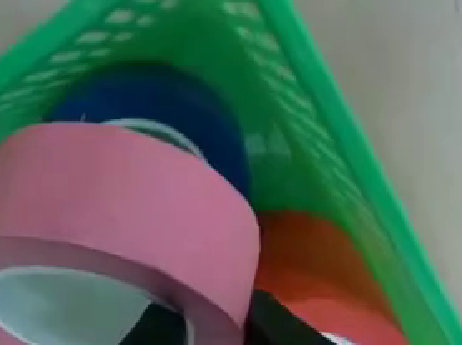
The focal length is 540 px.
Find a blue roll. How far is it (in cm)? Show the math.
Location: (143, 100)
Opposite edges: (79, 83), (244, 145)
Size in the image = sqrt((244 - 79)^2 + (145 - 83)^2) = 176 px
Actual size: about 4.9 cm
Depth = focal length * actual size / size in the image = 540 * 4.9 / 176 = 15.0 cm
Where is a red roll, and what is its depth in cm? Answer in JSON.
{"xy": [316, 289], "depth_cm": 15.0}
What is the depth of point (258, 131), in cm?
15.9
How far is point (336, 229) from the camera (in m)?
0.170
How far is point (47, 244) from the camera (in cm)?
8.8
